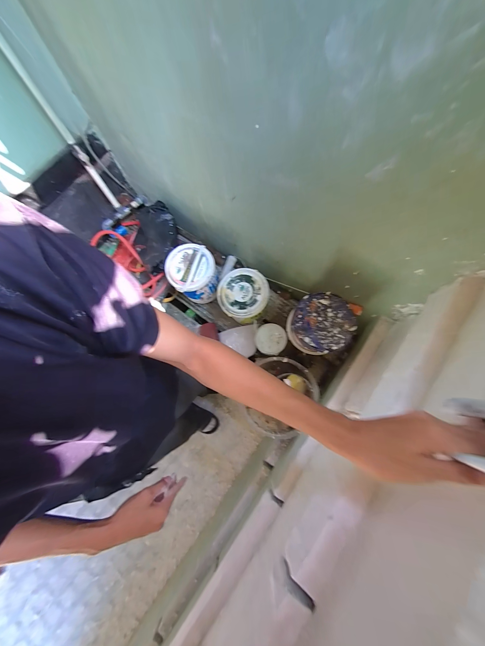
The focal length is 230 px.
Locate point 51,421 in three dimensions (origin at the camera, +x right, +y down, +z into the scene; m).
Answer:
(-0.165, 0.085, 0.200)

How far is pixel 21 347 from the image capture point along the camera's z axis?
17.1 cm

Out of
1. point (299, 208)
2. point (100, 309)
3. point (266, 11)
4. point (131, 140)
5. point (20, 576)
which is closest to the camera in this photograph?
point (100, 309)

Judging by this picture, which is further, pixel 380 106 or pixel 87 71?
pixel 87 71

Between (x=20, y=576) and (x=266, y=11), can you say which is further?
(x=20, y=576)

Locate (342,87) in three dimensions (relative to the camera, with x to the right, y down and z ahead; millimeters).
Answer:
(137, -323, 317)

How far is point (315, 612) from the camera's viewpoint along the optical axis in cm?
31.2

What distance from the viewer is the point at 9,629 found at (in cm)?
115.2

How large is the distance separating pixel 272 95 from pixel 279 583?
77.5 centimetres

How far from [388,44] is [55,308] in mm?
441

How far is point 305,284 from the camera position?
0.816 meters

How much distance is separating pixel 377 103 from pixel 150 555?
191.1 centimetres

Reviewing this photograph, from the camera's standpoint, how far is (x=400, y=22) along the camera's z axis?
0.243 metres

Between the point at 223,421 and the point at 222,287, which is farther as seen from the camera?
the point at 223,421

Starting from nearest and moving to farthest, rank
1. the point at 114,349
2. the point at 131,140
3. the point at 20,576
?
the point at 114,349 < the point at 131,140 < the point at 20,576

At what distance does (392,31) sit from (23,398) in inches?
19.96

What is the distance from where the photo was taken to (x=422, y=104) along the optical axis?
284 millimetres

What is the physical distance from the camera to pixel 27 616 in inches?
46.02

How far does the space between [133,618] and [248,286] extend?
1.736 meters

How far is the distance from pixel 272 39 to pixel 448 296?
20.24 inches

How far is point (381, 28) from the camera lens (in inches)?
10.00

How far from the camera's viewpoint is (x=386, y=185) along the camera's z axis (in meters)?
0.389

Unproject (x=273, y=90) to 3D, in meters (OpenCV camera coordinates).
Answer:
(0.052, -0.388, 0.384)
